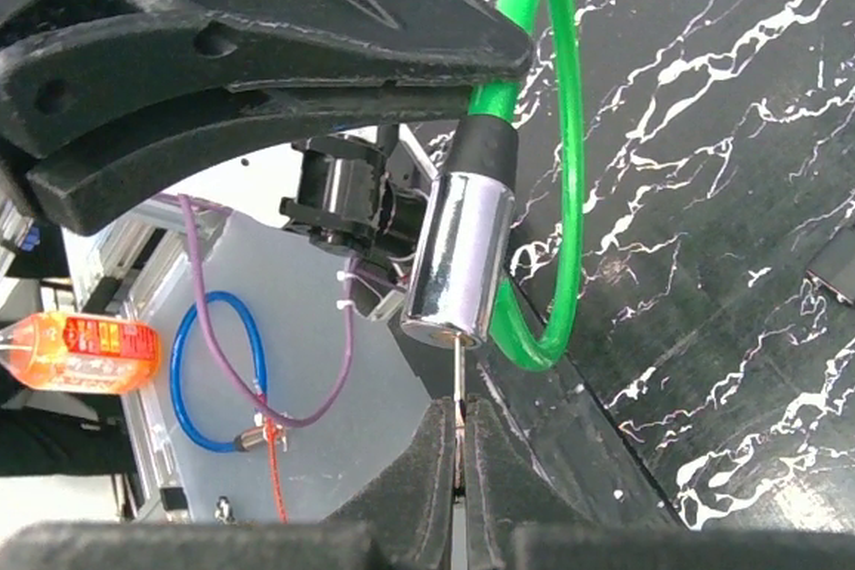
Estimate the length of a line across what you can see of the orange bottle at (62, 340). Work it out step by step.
Actual size ≈ 9.3 cm
Opposite edges: (59, 389), (64, 312)
Size in the image = √((64 − 59)² + (389 − 312)²) = 77 px
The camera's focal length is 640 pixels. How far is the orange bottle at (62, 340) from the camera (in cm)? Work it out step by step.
Depth = focal length × actual size ÷ size in the image = 640 × 9.3 ÷ 77 = 77.3 cm
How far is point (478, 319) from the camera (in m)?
0.15
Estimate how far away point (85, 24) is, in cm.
11.6
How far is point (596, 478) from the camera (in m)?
0.45
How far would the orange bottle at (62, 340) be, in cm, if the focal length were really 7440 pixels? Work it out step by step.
Depth = focal length × actual size ÷ size in the image = 7440 × 9.3 ÷ 77 = 898.6 cm
